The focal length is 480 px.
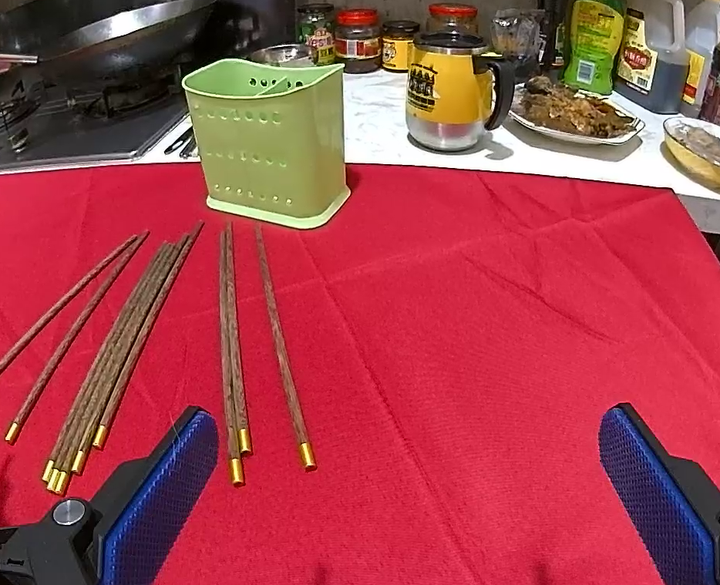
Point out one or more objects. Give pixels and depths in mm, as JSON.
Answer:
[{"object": "yellow mug", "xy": [453, 92], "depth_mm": 482}, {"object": "holder", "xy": [274, 142], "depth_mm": 383}, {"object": "chopsticks", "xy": [128, 321], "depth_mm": 348}]

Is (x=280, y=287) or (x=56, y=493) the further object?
(x=280, y=287)

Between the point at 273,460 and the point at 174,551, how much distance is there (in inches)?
3.24

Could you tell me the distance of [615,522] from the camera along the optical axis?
21.7 cm

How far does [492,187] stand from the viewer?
18.60 inches

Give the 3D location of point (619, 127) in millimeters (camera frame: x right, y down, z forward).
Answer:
(349, -226, 550)

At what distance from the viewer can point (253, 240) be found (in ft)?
1.39

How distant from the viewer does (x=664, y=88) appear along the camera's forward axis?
0.65m

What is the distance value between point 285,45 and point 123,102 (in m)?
0.30

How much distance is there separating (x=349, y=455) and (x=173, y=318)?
18.0 centimetres

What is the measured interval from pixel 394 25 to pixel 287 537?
2.649 feet

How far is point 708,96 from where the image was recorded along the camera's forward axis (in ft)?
1.89

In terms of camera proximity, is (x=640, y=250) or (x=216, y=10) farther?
(x=216, y=10)

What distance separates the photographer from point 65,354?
0.33 m

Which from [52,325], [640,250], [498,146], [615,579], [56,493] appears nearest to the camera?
[615,579]

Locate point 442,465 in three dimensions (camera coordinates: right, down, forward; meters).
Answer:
(0.046, 0.100, 0.258)

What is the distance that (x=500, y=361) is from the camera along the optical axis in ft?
1.02

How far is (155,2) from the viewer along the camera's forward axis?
788 mm
